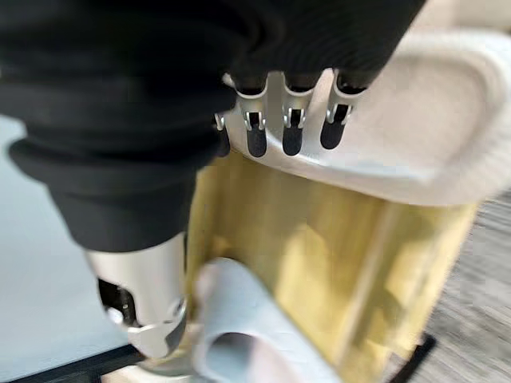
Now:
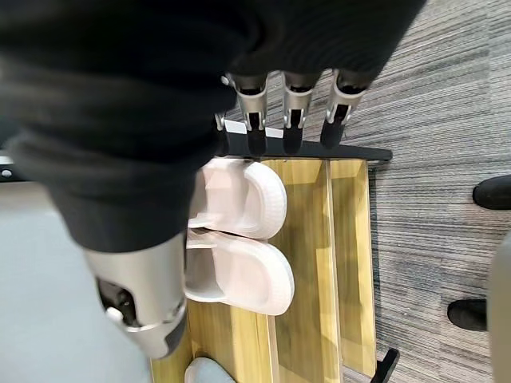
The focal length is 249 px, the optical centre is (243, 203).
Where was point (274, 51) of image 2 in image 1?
on the gripper
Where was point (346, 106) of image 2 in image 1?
on the gripper
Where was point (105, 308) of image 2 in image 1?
on the gripper
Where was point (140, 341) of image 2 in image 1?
on the gripper
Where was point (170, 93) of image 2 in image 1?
on the gripper
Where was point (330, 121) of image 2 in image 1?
on the gripper
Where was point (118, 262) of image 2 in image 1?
on the gripper
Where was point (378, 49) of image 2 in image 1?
on the gripper
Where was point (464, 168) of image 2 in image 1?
out of view
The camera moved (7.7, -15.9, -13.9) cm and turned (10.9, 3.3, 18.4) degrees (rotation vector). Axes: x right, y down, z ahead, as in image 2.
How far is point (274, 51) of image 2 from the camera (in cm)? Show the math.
In image 1: it moves with the camera, so can't triangulate
Depth by eye ≈ 6.2 cm
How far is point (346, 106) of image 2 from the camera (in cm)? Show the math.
In image 1: it moves with the camera, so can't triangulate
Depth by eye ≈ 12.8 cm
